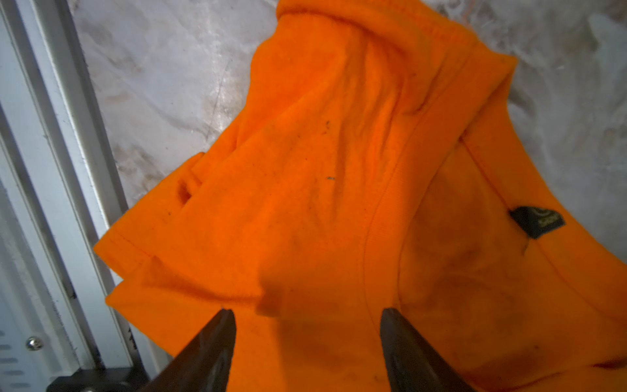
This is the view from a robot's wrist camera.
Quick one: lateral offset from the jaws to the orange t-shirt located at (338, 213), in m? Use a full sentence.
The side offset from the fingertips to the orange t-shirt located at (338, 213) works out to 0.014 metres to the right.

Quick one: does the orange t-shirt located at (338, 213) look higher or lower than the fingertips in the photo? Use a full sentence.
The orange t-shirt located at (338, 213) is higher in the photo.

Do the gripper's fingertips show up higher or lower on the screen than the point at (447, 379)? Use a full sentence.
The gripper's fingertips are higher in the frame.

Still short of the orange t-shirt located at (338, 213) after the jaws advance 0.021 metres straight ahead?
yes

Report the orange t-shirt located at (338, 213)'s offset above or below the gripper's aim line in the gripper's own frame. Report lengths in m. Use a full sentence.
Seen from the wrist camera, the orange t-shirt located at (338, 213) sits off the gripper axis vertically, at 0.029 metres up.

